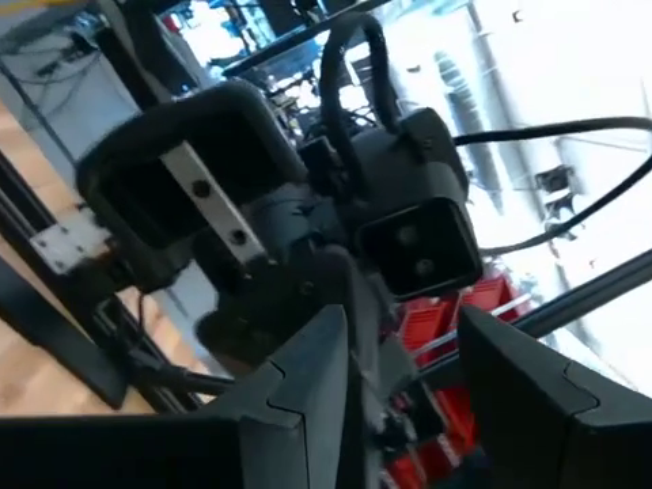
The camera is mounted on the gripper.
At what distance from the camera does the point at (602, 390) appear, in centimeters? 6.0 centimeters
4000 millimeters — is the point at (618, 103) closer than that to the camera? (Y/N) Y
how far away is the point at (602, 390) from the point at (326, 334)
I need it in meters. 0.047 meters
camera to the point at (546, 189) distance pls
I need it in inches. 138.3 inches
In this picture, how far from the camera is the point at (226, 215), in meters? 0.147 meters
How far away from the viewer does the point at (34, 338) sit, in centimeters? 49.9 centimeters
